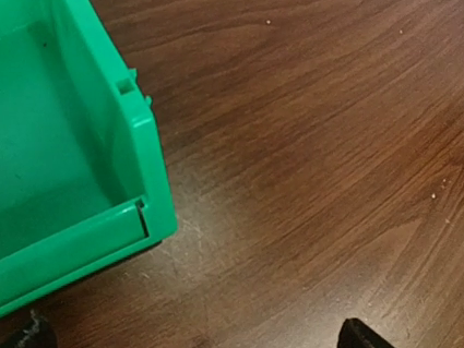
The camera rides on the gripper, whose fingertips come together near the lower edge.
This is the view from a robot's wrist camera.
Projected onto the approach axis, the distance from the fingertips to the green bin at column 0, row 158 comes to 0.111 m.
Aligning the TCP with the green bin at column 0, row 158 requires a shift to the left.
